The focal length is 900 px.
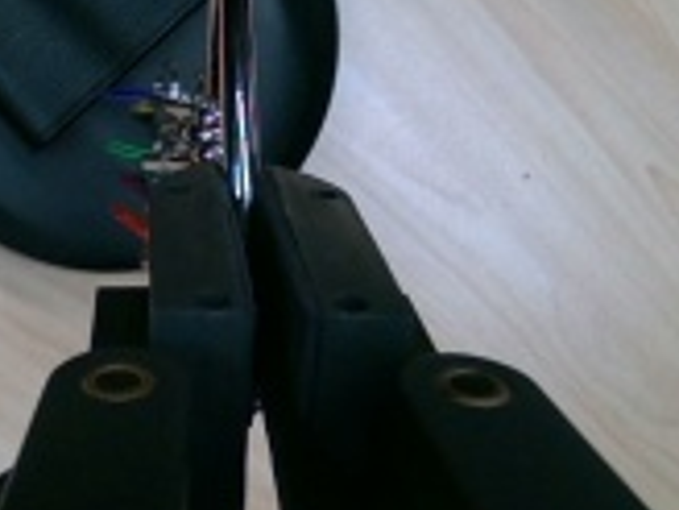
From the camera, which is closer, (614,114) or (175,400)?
(175,400)

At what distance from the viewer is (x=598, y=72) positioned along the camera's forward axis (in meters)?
0.37

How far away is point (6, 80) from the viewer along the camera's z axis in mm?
284

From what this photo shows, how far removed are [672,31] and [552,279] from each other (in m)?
0.11

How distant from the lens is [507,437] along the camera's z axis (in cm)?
7.2

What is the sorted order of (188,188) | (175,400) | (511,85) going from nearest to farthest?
(175,400)
(188,188)
(511,85)

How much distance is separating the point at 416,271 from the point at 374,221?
0.082ft

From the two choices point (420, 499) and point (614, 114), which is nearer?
point (420, 499)

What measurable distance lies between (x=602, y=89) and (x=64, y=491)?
34.0 cm

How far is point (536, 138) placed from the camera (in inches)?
14.24

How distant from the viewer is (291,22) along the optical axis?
12.66 inches

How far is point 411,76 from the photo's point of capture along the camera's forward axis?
0.34 meters

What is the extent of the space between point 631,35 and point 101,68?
0.21m

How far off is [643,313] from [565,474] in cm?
33.1

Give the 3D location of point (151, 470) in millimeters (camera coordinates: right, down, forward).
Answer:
(-13, 15, 63)

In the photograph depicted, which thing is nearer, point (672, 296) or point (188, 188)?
point (188, 188)

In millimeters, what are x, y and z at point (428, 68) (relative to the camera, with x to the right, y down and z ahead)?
(31, -70, 345)

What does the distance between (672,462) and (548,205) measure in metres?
0.12

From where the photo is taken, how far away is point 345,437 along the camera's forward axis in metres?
0.08

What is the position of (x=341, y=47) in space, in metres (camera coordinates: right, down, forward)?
(0.000, -0.076, 0.333)

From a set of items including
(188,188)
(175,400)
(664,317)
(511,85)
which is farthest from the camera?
(664,317)

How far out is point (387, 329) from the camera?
0.08 meters

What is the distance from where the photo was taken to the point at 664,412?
0.39 meters
